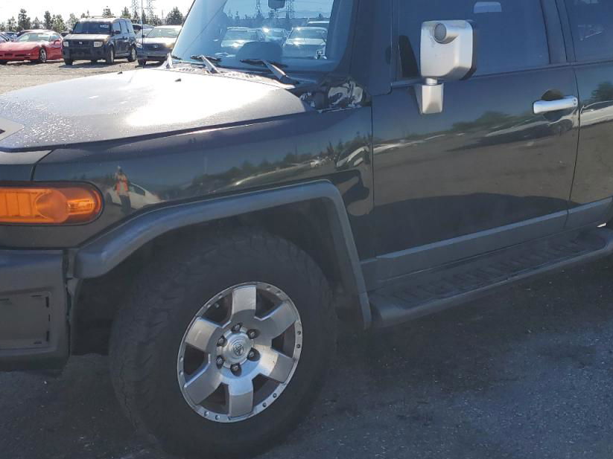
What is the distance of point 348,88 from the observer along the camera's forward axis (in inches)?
123

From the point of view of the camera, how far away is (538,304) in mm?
4639

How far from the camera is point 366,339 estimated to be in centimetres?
414

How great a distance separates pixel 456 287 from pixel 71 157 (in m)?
1.87

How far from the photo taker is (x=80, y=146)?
262 cm

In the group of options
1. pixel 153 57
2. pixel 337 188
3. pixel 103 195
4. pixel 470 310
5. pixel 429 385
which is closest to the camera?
pixel 103 195

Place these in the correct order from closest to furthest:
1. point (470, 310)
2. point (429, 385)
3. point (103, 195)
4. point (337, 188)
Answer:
point (103, 195)
point (337, 188)
point (429, 385)
point (470, 310)

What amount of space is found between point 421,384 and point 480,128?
48.8 inches

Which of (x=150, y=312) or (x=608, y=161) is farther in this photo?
(x=608, y=161)

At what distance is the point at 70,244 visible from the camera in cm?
263

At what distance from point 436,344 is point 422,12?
1.74 metres

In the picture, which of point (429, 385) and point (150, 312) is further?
point (429, 385)

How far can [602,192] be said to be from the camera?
13.8 ft

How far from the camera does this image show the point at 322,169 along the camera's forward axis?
3.02m

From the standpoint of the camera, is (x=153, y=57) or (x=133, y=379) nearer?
(x=133, y=379)

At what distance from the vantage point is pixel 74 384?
12.0 feet

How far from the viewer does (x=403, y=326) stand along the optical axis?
14.1 feet

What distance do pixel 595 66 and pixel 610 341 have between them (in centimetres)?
148

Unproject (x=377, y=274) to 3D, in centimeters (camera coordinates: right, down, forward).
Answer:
(31, 20, 335)

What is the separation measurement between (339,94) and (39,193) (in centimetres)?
124

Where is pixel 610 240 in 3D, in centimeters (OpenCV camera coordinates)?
(170, 6, 424)

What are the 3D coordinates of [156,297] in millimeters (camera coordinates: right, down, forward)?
(-525, 238, 2683)

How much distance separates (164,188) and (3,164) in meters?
0.54
